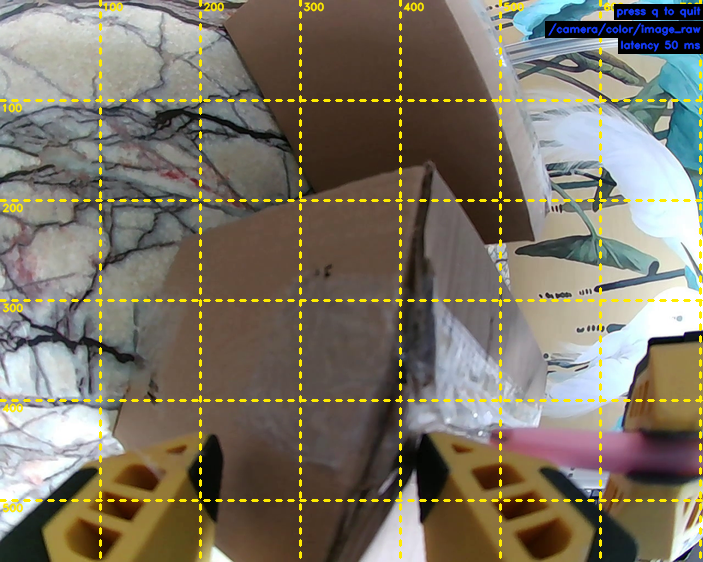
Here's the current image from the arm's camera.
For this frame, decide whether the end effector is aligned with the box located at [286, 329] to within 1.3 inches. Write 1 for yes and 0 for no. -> 1
